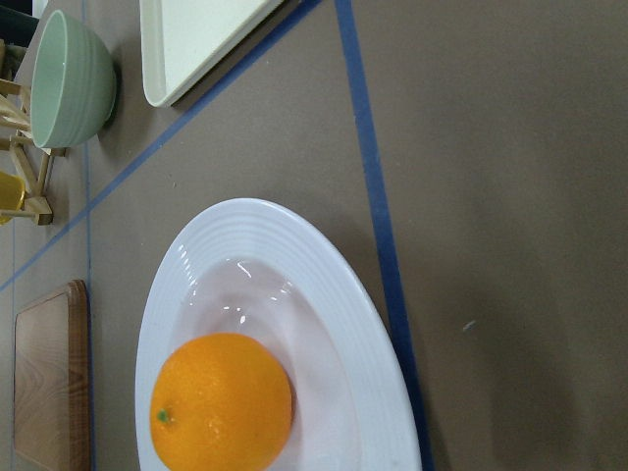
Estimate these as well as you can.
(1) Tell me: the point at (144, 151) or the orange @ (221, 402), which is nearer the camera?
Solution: orange @ (221, 402)
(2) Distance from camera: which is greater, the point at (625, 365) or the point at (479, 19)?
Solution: point at (479, 19)
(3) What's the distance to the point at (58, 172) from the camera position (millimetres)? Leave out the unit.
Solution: 611
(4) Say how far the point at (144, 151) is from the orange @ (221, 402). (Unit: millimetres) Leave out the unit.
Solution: 273
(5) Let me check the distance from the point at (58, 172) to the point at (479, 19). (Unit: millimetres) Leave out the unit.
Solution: 598
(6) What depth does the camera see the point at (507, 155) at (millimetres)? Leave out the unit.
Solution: 164
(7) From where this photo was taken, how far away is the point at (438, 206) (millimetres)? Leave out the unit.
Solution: 184
